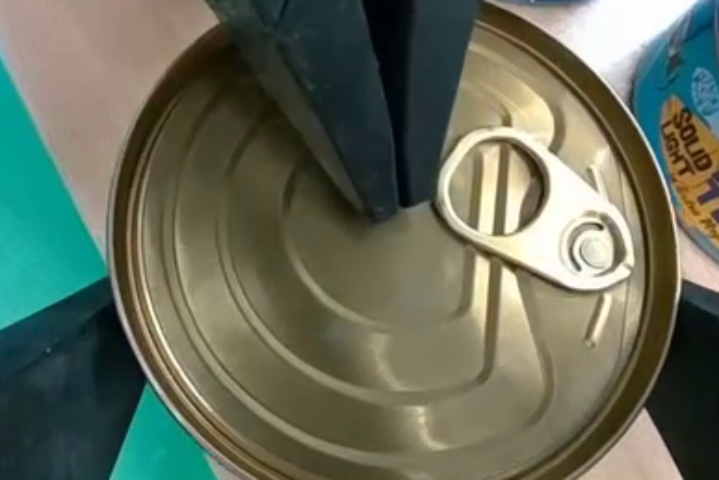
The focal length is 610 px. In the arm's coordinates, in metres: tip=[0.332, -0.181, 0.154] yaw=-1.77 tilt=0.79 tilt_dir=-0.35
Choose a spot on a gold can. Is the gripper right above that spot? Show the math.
Gold can: pixel (381, 289)
Where the gripper would land: (401, 298)
Gap right in the image ≈ -0.008 m
Gap up in the image ≈ -0.005 m
Image right, in the arm's axes = (cos(yaw), sin(yaw)) = (cos(-1.77), sin(-1.77)) = (-0.198, -0.980)
Image up, in the arm's axes = (-sin(yaw), cos(yaw)) = (0.980, -0.198)
Move = gap right × image right + gap up × image up = -0.008 × (-0.198, -0.980) + (-0.005) × (0.980, -0.198) = (-0.003, 0.009) m
New position = tip + move = (0.332, -0.181) + (-0.003, 0.009) = (0.329, -0.172) m
Distance to move = √((-0.003)² + 0.009²) = 0.009 m
Lined up (within 0.02 m)? 0.009 < 0.02, so yes
